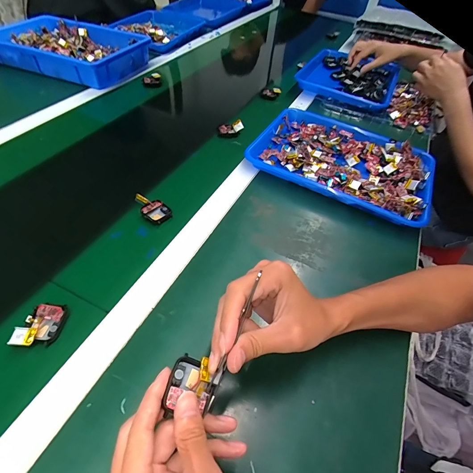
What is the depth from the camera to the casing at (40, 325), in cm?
33.2
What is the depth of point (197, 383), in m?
0.234
